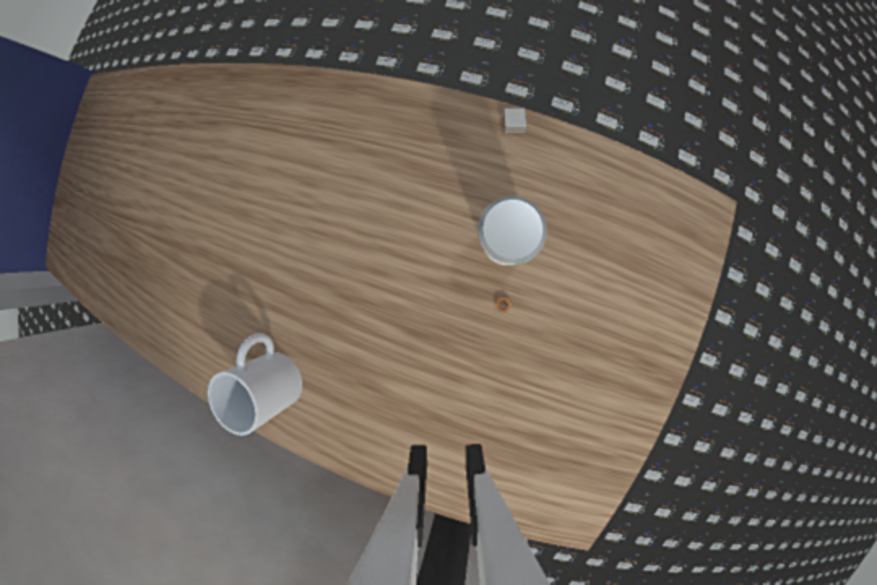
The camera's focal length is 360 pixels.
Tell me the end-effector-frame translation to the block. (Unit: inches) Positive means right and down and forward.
3.1, -7.8, 11.4
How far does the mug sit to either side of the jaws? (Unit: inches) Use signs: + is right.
-8.1
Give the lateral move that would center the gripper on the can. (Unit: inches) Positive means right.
2.0
